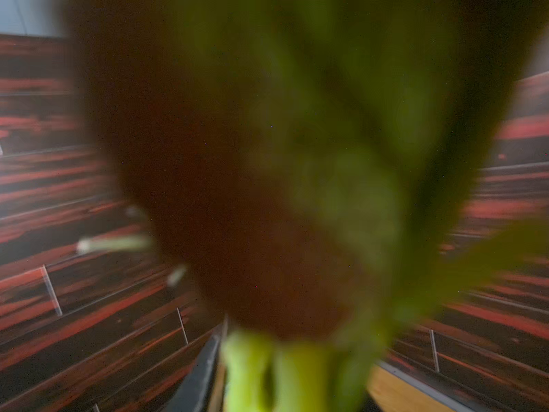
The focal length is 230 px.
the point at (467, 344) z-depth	49.2 cm.
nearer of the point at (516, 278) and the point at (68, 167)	The point at (516, 278).
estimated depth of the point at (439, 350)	54.3 cm.
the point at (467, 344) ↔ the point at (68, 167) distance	93.0 cm.
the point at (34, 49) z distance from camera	46.7 cm.
